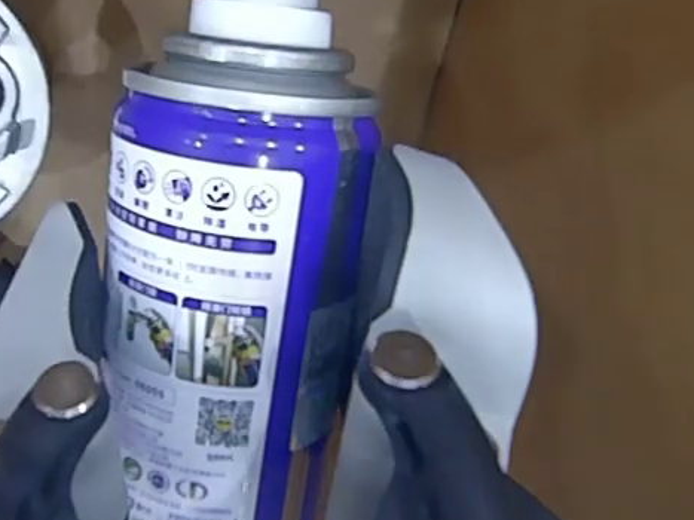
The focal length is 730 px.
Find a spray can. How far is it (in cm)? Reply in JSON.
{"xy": [247, 143], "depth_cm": 9.6}
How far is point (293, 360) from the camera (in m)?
0.104
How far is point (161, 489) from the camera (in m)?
0.108
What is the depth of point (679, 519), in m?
0.107
